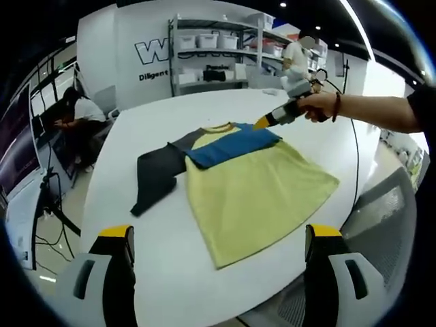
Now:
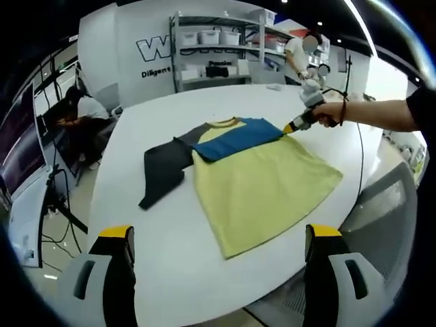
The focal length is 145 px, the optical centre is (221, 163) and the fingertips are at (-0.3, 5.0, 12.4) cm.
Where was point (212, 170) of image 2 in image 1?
[205, 177]
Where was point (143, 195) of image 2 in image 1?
[135, 201]
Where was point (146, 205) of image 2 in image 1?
[137, 211]
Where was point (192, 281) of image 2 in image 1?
[184, 290]
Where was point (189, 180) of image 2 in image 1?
[181, 187]
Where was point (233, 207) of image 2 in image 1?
[225, 215]
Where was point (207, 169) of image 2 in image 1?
[200, 176]
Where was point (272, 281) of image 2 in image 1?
[266, 291]
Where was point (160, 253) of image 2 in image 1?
[152, 261]
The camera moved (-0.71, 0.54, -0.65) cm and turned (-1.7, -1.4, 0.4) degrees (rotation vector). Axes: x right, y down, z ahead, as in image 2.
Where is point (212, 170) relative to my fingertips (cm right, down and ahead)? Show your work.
Match in image 1: (205, 177)
Lens distortion: small
Without the rotation = (205, 177) rotated by (1.7, 1.4, -0.4) degrees = (209, 173)
Shift in x = 209 - 212 = -3 px, too small to triangulate
Depth ≈ 33.1 cm
Right of the camera = (x - centre x) × depth / focal length = (212 - 221) × 33.1 / 145 = -2.1 cm
Down from the camera = (y - centre y) × depth / focal length = (170 - 163) × 33.1 / 145 = 1.6 cm
From the fingertips = (right, down, depth) - fingertips = (-2.1, 1.6, 33.1) - (-0.3, 5.0, 12.4) = (-1.8, -3.4, 20.7) cm
Between the fingers? no
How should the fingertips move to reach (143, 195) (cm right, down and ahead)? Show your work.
Match in image 1: (135, 201)
Lens distortion: too large to triangulate
Depth ≈ 28.4 cm
Right of the camera ≈ -17.4 cm
Down from the camera ≈ 7.0 cm
From the fingertips = (right, down, depth) - fingertips = (-17.4, 7.0, 28.4) - (-0.3, 5.0, 12.4) = (-17.1, 2.0, 16.0) cm
Between the fingers? no
